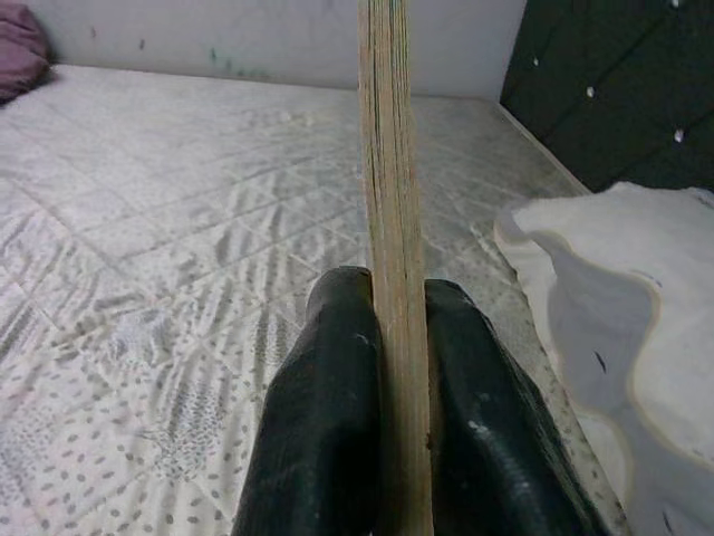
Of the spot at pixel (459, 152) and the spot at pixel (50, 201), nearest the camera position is the spot at pixel (50, 201).
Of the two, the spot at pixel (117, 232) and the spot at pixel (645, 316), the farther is the spot at pixel (117, 232).
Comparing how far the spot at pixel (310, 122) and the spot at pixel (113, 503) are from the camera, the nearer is the spot at pixel (113, 503).
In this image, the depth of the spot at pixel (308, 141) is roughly 38.4 inches.
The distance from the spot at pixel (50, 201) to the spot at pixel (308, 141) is 19.3 inches.
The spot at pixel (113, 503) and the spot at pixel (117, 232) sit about 15.7 inches from each other.
